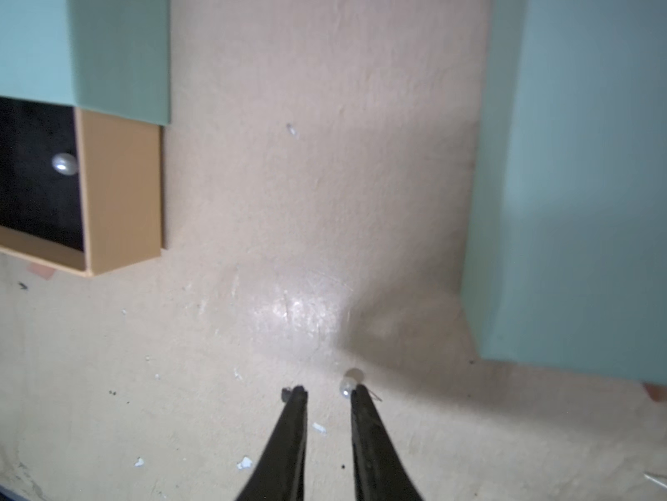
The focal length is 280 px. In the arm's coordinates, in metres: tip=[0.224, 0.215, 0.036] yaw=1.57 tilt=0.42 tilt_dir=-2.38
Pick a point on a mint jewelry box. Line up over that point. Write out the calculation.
Mint jewelry box: at (49, 49)
Spot straight below the gripper: (347, 367)
Gap right in the picture ≈ -0.085 m
Gap up in the picture ≈ 0.108 m
Picture right, in the arm's axes = (cos(yaw), sin(yaw)) = (cos(1.57), sin(1.57)) = (0.001, 1.000)
Picture up, in the arm's axes = (-sin(yaw), cos(yaw)) = (-1.000, 0.001)
Move = gap right * picture right + gap up * picture up = -0.085 * (0.001, 1.000) + 0.108 * (-1.000, 0.001) = (-0.108, -0.085) m
Goal = tip + move = (0.224, 0.215) + (-0.108, -0.085) = (0.116, 0.130) m
Length of the move = sqrt((-0.108)^2 + (-0.085)^2) = 0.137 m
Lined up before moving (within 0.02 m)? 0.137 >= 0.02, so no
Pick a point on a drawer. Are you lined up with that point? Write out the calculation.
Drawer: at (119, 190)
Spot straight below the gripper: (347, 367)
Gap right in the picture ≈ -0.084 m
Gap up in the picture ≈ 0.069 m
Picture right, in the arm's axes = (cos(yaw), sin(yaw)) = (cos(1.57), sin(1.57)) = (0.001, 1.000)
Picture up, in the arm's axes = (-sin(yaw), cos(yaw)) = (-1.000, 0.001)
Move = gap right * picture right + gap up * picture up = -0.084 * (0.001, 1.000) + 0.069 * (-1.000, 0.001) = (-0.069, -0.084) m
Goal = tip + move = (0.224, 0.215) + (-0.069, -0.084) = (0.155, 0.131) m
Length of the move = sqrt((-0.069)^2 + (-0.084)^2) = 0.109 m
Lined up (within 0.02 m)? 0.109 >= 0.02, so no
